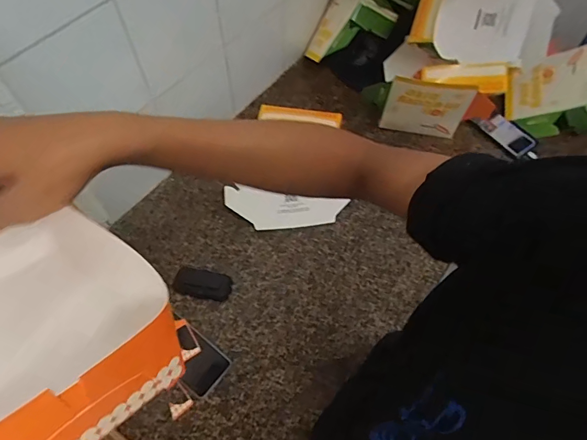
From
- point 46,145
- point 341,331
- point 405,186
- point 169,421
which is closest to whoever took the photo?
point 46,145

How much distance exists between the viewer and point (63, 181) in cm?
28.5

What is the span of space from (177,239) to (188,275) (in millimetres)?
88

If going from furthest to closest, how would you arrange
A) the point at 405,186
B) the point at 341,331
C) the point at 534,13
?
the point at 534,13
the point at 341,331
the point at 405,186

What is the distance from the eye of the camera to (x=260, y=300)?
2.562 ft

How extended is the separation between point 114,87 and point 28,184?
476 millimetres

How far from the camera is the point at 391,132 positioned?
99.4 cm

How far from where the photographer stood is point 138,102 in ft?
2.397

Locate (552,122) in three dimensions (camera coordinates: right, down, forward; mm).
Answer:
(587, -222, 927)

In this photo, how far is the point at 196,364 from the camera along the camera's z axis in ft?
2.339

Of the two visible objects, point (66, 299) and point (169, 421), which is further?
point (169, 421)

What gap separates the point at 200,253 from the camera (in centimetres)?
82.6

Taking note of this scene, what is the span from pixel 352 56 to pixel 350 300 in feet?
2.126

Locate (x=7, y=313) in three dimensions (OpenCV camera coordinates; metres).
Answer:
(-0.199, 0.065, 0.284)

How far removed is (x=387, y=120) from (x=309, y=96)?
23.2cm

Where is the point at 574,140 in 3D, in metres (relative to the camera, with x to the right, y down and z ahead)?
(0.648, -0.183, 0.943)

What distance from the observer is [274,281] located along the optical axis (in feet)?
2.622

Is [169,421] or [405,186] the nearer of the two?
[405,186]

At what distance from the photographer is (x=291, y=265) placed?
2.683ft

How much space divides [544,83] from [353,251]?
60.1 centimetres

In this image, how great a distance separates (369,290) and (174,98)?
60.4 cm

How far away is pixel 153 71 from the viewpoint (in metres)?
0.877

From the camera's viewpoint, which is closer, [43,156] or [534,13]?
[43,156]
